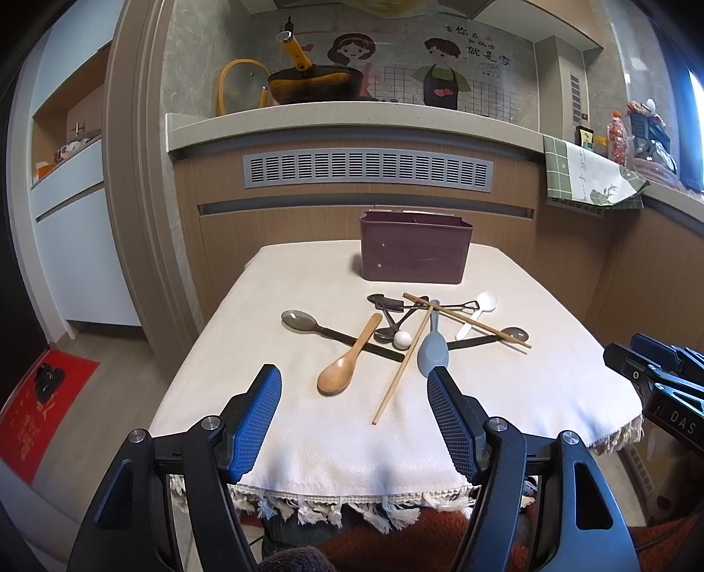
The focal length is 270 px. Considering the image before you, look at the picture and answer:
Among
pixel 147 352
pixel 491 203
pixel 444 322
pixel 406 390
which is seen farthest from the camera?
pixel 147 352

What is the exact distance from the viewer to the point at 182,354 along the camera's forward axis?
2.126 ft

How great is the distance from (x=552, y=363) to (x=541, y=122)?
129.4 cm

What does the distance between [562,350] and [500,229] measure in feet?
1.39

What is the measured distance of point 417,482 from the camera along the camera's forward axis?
168 millimetres

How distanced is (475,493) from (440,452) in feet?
0.16

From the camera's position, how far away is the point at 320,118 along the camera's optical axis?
474 mm

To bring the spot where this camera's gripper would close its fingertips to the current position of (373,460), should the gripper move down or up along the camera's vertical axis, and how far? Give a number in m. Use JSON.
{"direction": "down", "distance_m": 0.095}

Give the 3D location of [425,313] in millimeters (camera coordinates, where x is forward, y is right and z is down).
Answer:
(373, 102, 23)

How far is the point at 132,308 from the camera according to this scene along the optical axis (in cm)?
92.9

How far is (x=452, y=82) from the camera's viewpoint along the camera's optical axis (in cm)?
84.4

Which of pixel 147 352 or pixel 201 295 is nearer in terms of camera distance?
pixel 201 295

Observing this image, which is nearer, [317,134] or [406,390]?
[406,390]

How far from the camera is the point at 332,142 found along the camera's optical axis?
524 mm

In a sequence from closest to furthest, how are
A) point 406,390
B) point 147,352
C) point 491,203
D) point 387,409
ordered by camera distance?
point 387,409 → point 406,390 → point 491,203 → point 147,352

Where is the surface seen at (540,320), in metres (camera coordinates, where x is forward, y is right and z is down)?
(0.352, 0.294, 0.036)

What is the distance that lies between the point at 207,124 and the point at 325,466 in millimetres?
669

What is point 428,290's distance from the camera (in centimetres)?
43.5

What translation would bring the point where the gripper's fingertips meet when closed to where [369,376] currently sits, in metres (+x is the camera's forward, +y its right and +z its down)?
(0.142, 0.018, 0.048)

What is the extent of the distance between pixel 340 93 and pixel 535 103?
102.3 centimetres

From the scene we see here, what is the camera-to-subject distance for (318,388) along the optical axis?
25.7 cm

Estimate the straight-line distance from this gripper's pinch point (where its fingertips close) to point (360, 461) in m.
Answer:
0.11

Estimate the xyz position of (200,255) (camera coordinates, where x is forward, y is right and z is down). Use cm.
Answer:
(64.3, -41.2, -11.2)

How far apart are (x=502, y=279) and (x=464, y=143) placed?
32.7 centimetres

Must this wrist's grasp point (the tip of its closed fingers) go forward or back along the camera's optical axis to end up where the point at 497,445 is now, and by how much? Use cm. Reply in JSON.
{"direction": "back", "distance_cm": 6.9}

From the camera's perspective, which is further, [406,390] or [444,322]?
[444,322]

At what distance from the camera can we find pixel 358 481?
17.2 centimetres
